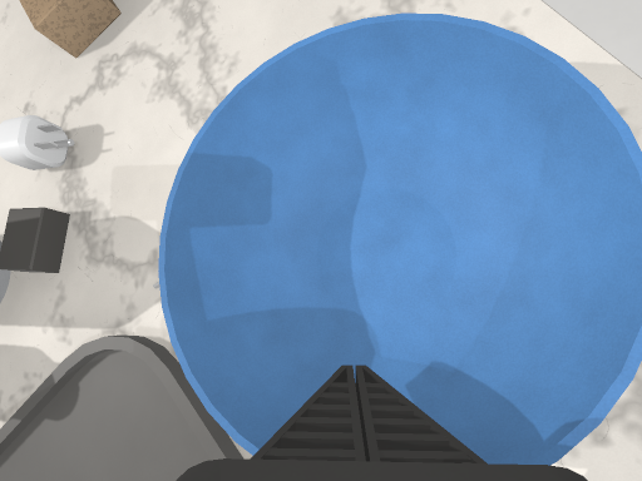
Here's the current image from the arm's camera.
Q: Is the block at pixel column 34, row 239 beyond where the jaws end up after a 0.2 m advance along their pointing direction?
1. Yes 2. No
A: 2
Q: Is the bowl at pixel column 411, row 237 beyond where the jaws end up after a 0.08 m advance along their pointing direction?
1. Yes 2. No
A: 2
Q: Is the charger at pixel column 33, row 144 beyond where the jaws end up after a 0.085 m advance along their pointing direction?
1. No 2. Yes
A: 2
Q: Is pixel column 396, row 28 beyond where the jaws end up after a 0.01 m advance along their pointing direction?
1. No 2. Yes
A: 2
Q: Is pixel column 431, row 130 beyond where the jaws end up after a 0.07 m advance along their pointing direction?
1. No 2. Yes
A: 1
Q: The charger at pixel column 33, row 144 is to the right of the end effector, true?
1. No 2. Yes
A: 1
